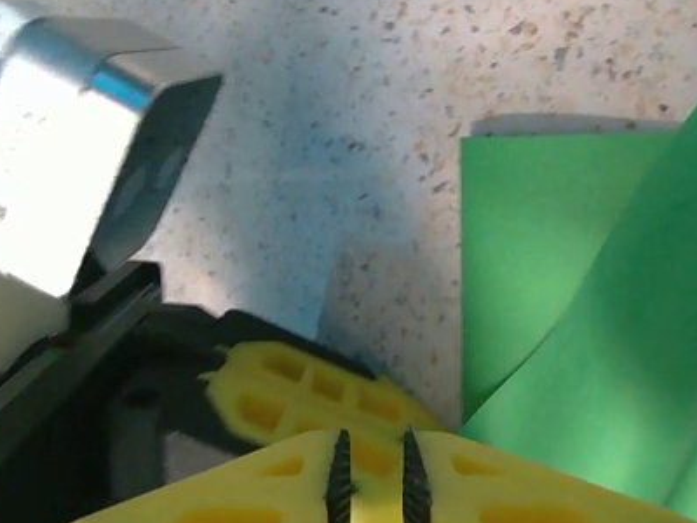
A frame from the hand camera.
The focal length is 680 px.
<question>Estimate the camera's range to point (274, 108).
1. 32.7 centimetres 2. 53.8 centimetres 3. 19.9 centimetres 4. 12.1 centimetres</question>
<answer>3.</answer>
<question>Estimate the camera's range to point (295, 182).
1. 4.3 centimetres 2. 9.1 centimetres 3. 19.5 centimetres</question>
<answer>3.</answer>
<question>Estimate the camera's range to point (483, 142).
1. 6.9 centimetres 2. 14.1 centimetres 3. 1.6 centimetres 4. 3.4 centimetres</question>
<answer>2.</answer>
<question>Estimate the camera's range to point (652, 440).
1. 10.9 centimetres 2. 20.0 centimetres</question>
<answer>1.</answer>
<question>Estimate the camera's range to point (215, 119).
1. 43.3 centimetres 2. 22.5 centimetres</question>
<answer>2.</answer>
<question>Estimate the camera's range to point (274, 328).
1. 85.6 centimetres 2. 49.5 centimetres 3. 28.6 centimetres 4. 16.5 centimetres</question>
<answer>4.</answer>
